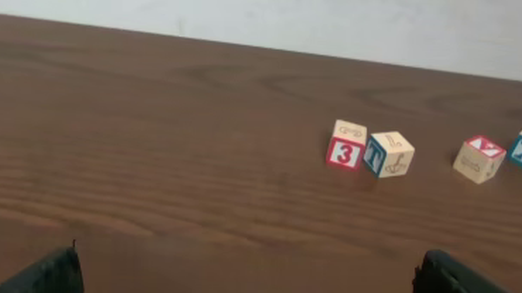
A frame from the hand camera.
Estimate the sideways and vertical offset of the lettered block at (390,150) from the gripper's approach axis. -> 0.120 meters right, 0.131 meters down
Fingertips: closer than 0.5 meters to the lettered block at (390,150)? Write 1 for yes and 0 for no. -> 1
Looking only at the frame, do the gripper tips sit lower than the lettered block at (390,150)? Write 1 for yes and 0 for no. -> 1
